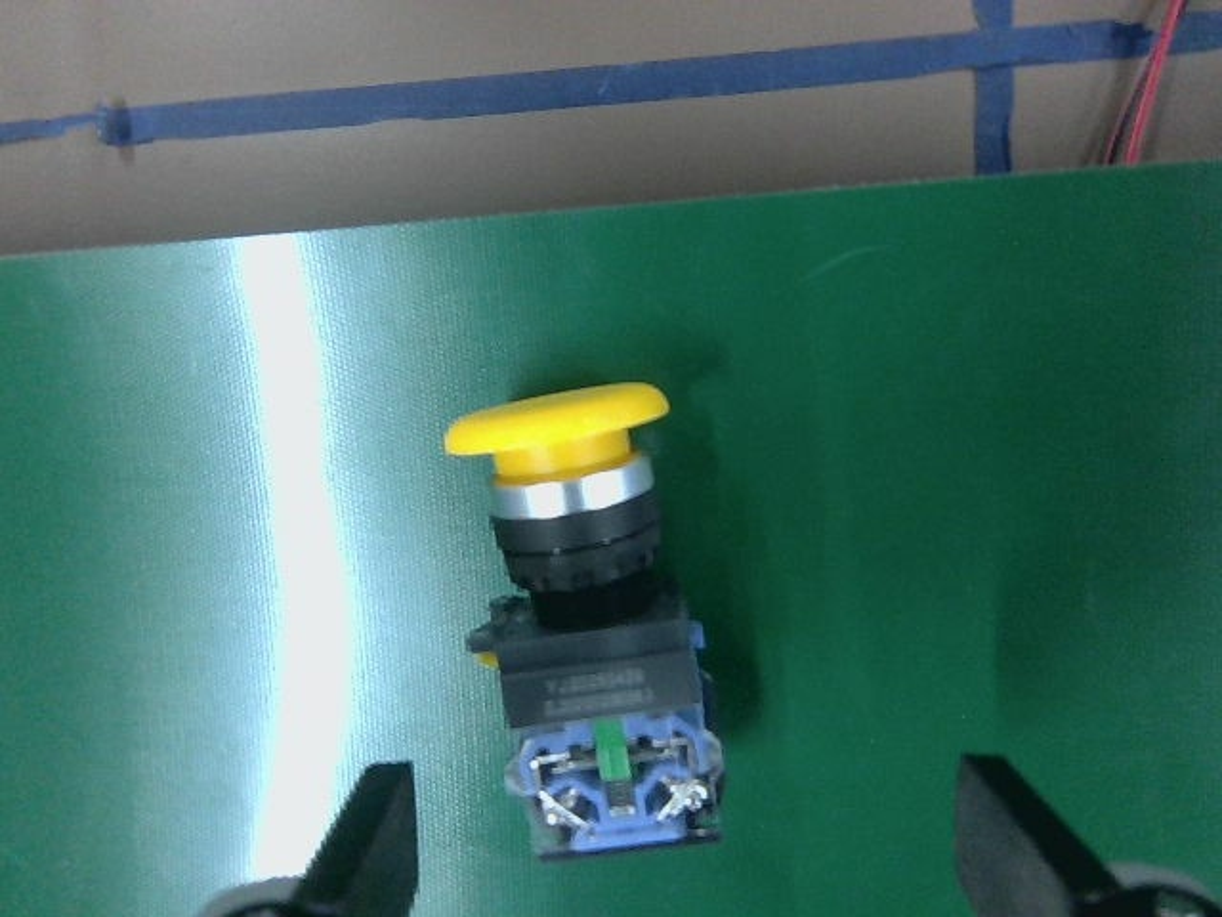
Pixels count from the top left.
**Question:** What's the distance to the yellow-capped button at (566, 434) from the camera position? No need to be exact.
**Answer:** 15 centimeters

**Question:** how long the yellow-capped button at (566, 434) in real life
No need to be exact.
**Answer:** 3 centimeters

